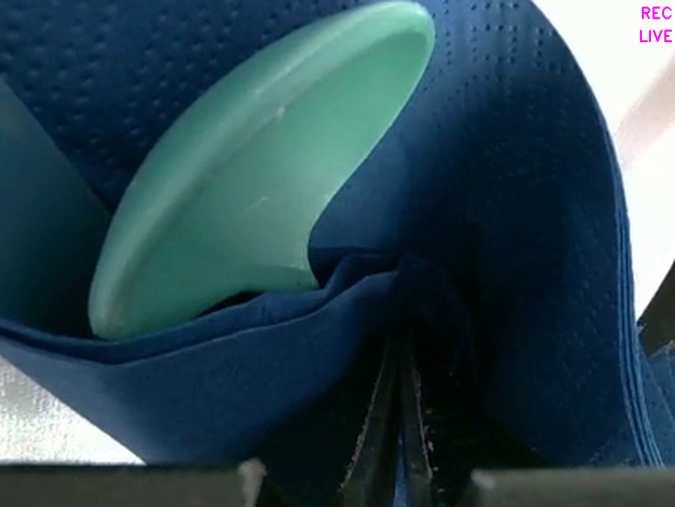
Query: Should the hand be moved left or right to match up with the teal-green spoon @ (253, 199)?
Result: left
